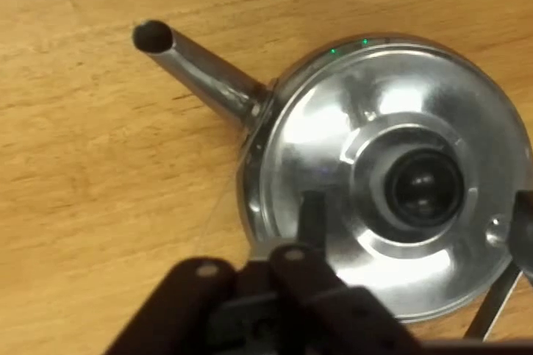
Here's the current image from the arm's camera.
Let me know the depth of the kettle. Roughly is fine. The camera is 18cm from the kettle.
depth of the black knob
Roughly is fine. It's about 17cm away.
